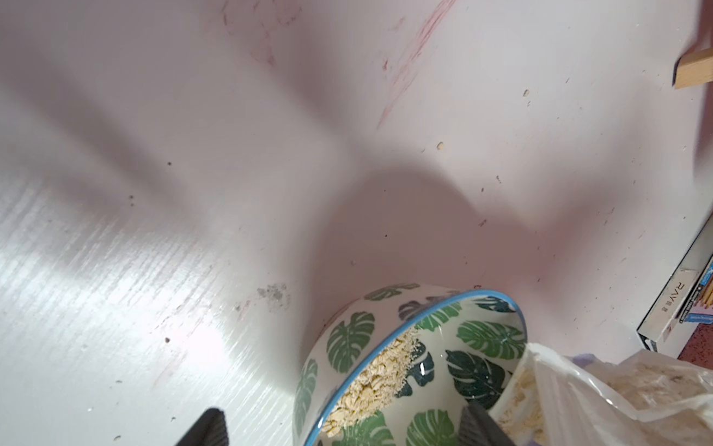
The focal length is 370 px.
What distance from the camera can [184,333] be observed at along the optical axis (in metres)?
0.140

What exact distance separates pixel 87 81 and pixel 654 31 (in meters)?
0.316

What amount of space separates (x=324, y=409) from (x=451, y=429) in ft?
0.366

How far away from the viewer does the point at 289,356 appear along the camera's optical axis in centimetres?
17.3

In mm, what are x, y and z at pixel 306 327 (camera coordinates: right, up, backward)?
(-24, -46, -172)

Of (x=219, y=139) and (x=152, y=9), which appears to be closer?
(x=152, y=9)

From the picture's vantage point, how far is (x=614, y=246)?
1.097 feet

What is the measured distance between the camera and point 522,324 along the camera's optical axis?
6.52 inches

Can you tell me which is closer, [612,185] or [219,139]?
[219,139]

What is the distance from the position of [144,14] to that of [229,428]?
158mm

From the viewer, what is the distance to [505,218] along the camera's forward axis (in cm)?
22.9

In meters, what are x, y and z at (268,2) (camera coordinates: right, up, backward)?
(-0.028, 0.066, -0.116)

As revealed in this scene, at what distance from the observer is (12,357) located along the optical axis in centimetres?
11.1

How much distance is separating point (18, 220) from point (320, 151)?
0.096 m

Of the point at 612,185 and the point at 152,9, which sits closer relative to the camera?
the point at 152,9

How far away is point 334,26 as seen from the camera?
0.426 feet

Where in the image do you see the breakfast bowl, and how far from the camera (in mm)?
[347, 345], 133 mm

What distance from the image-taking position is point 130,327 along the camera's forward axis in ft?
0.420
